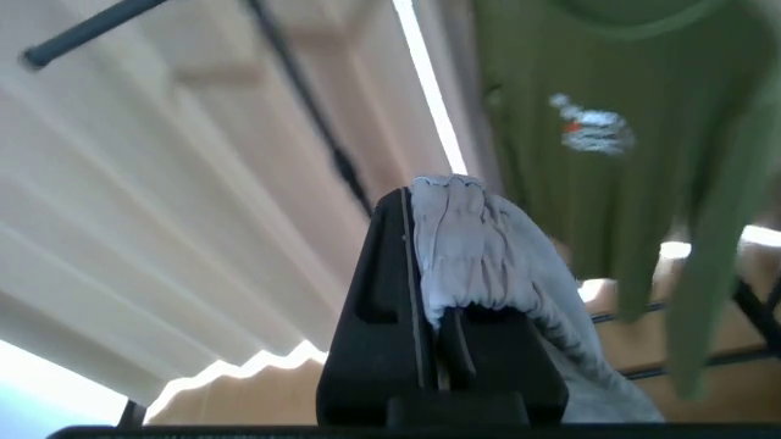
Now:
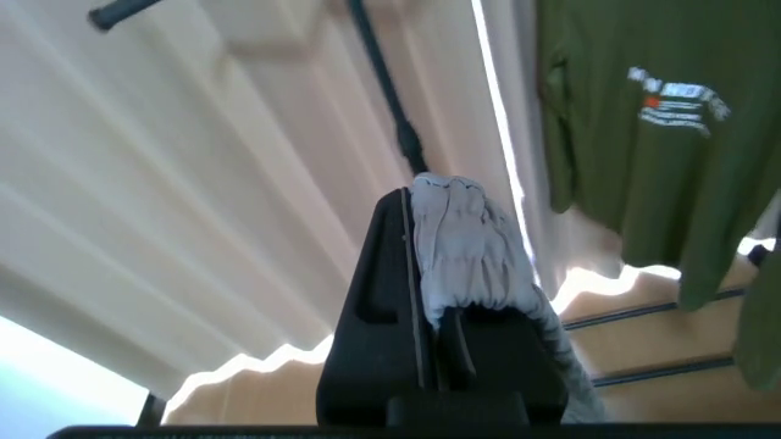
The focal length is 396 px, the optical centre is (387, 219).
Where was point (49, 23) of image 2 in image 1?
[5, 53]
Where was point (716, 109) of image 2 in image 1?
[628, 134]
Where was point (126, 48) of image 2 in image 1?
[80, 76]
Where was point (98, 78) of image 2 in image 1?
[56, 103]
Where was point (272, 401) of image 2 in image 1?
[249, 406]
